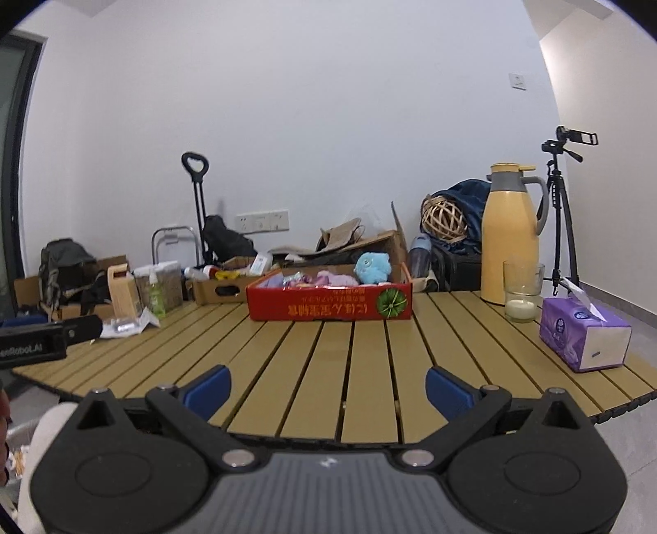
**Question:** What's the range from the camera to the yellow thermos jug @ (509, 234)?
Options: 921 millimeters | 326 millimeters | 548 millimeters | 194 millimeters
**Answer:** 548 millimeters

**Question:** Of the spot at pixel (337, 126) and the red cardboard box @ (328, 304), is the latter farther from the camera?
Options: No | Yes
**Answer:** No

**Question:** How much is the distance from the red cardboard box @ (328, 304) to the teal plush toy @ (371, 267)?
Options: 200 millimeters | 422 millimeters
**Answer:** 200 millimeters

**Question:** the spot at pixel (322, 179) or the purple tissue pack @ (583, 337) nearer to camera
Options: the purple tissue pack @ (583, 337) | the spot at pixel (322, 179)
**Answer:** the purple tissue pack @ (583, 337)

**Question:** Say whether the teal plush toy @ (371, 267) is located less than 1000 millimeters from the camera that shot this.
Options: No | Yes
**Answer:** Yes

